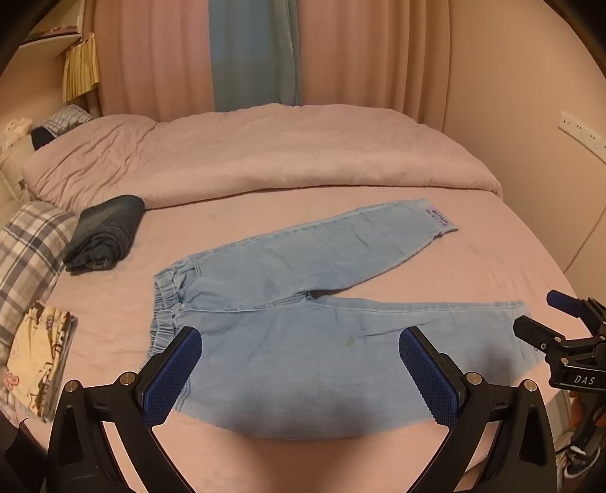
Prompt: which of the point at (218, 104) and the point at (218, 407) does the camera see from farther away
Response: point at (218, 104)

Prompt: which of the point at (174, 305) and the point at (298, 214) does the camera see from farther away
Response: point at (298, 214)

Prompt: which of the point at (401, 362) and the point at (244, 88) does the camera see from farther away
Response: point at (244, 88)

